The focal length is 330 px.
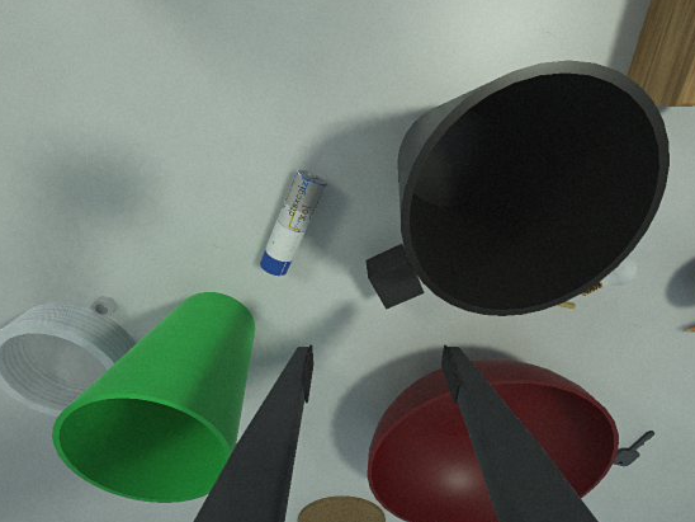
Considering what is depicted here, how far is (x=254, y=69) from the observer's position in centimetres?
17.0

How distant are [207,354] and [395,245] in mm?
129

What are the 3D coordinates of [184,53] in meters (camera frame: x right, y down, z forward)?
(-0.083, -0.106, 0.167)

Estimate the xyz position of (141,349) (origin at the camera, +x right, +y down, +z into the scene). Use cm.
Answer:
(-10.6, 4.6, 17.1)

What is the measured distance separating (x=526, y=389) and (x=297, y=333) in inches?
7.57

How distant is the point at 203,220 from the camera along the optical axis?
208 millimetres

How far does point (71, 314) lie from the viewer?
0.23 m

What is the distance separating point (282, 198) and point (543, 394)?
25.3 cm

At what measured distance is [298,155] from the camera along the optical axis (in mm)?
191

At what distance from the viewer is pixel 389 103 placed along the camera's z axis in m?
0.18

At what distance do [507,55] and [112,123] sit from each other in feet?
0.71

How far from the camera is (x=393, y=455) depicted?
28.4cm

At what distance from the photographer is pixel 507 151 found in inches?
7.02

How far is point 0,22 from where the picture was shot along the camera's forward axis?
0.16 meters
